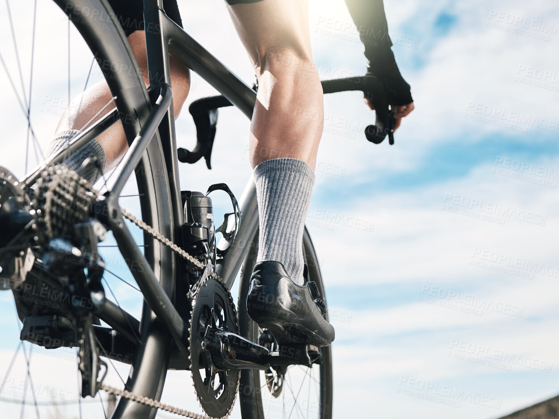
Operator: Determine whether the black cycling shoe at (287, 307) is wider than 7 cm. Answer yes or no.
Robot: Yes.
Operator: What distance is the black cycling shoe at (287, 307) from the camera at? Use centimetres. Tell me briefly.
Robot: Approximately 112.1 cm.
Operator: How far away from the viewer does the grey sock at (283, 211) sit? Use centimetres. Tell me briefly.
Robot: 117.4 cm, roughly.
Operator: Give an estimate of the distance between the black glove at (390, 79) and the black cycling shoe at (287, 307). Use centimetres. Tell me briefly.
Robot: 61.1 cm or so.
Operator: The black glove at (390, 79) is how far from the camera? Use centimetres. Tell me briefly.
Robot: About 151.0 cm.
